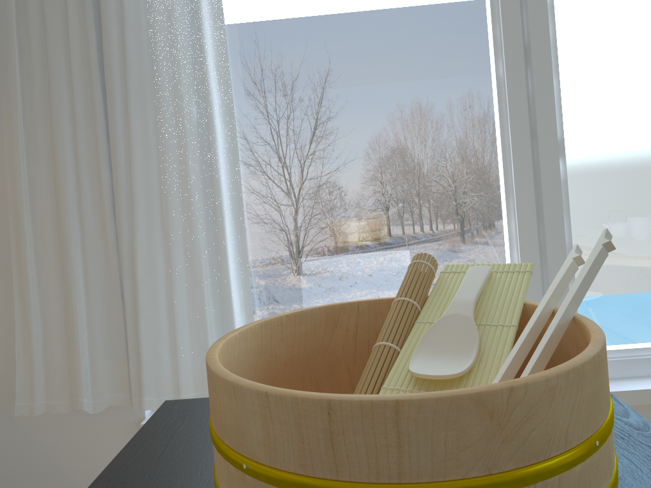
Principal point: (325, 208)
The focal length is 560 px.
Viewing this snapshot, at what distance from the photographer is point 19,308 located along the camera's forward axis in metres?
1.81

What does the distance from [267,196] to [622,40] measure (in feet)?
4.27

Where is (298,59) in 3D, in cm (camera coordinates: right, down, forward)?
(-9, -51, 192)

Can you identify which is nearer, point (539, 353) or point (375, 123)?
point (539, 353)

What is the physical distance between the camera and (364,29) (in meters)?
1.91

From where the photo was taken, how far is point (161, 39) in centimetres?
176

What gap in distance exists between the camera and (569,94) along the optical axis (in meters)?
1.89

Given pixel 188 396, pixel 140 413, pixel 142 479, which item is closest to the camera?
pixel 142 479

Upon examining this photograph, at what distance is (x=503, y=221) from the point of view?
1907 millimetres

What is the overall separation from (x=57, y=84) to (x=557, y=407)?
1.80 m

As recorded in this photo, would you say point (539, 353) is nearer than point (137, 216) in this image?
Yes

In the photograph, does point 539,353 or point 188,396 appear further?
point 188,396

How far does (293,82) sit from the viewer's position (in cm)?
192

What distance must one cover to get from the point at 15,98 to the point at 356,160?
1.11m

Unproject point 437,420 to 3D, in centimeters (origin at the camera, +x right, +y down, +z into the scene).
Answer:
(7, 14, 37)

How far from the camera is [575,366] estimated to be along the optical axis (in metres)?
0.41

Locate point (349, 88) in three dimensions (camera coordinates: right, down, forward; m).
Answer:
(0.08, -0.41, 1.92)

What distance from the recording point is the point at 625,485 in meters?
0.50

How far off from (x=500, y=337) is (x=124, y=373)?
149 centimetres

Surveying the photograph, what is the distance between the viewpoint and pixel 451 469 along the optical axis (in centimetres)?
38

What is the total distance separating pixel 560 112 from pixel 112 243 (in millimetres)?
1520

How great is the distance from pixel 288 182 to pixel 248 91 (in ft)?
1.12

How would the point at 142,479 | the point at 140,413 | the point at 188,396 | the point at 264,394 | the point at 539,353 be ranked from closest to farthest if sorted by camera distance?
the point at 264,394 < the point at 539,353 < the point at 142,479 < the point at 188,396 < the point at 140,413
